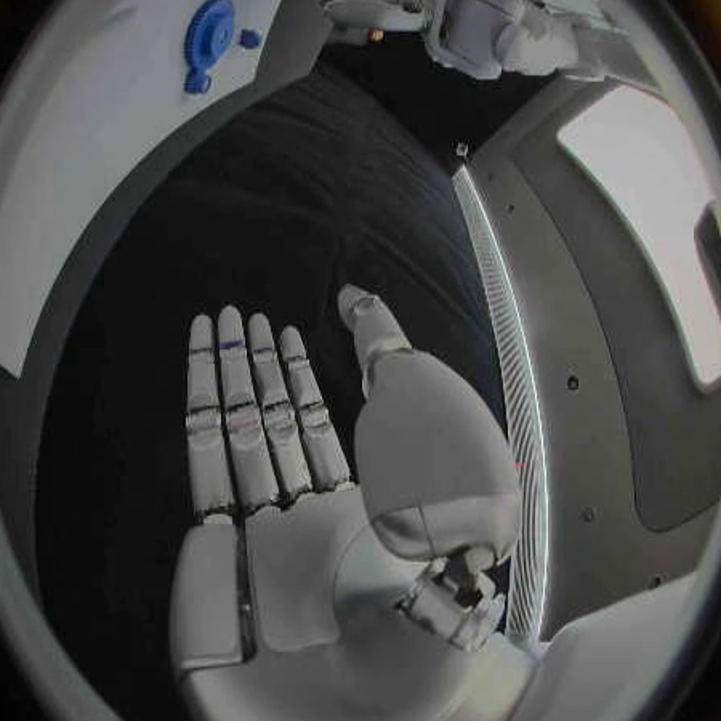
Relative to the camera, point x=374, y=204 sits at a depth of 1078 mm.
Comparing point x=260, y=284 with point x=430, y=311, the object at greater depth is point x=430, y=311.
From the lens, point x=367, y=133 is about 1393 mm away.
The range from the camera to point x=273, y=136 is 816 mm.
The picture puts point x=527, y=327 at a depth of 1276 mm.
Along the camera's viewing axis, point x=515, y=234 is 1479 mm out.
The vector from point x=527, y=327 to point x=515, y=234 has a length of 726 mm.
